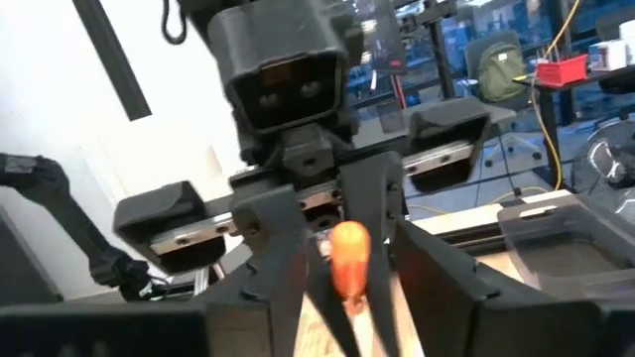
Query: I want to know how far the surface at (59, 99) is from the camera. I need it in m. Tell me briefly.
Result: Measured from the camera, the surface at (59, 99) is 2.220 m away.
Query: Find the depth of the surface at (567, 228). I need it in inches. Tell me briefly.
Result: The distance between the lens and the surface at (567, 228) is 21.5 in.
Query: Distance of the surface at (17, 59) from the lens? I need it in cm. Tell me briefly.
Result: The surface at (17, 59) lies at roughly 211.7 cm from the camera.
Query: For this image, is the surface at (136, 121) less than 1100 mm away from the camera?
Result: Yes.
